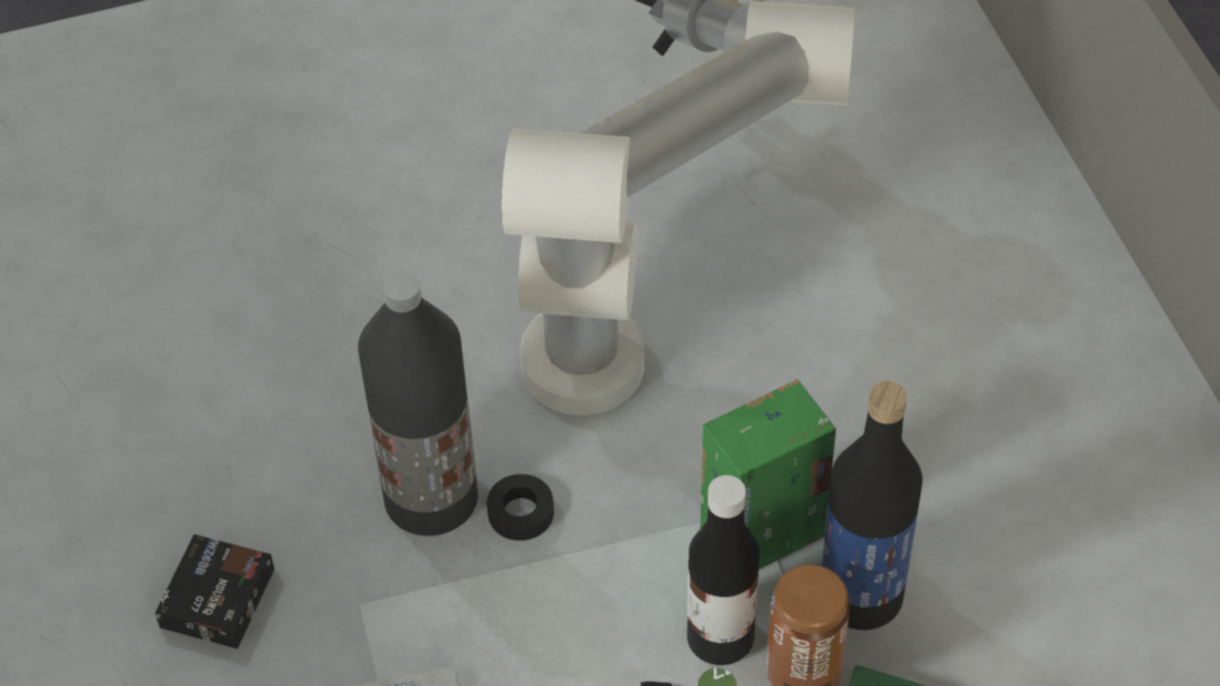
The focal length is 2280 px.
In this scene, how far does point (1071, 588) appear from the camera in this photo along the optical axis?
205.0 cm

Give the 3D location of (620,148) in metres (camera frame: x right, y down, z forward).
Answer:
(0.008, -0.162, 1.900)

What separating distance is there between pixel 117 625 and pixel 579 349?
0.49 metres

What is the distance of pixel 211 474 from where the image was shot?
2.14 meters

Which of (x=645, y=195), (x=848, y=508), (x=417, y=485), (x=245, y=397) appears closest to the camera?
(x=848, y=508)

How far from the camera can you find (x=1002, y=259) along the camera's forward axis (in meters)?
2.28

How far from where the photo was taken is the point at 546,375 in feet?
7.09

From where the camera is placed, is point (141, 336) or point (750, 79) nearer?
point (750, 79)

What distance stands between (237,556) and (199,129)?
1.836 feet

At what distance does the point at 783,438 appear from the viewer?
6.373 ft

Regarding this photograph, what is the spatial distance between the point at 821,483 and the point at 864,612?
119 millimetres

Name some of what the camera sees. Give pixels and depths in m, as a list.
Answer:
- box (775, 467): 1.942 m

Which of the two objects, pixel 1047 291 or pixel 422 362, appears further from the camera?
pixel 1047 291

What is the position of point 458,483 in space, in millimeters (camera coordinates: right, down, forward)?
(-136, 126, 2050)

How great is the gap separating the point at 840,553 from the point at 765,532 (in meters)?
0.09

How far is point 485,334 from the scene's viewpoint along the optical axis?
2236 millimetres

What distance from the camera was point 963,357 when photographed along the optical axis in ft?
7.25

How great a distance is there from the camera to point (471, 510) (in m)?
2.10
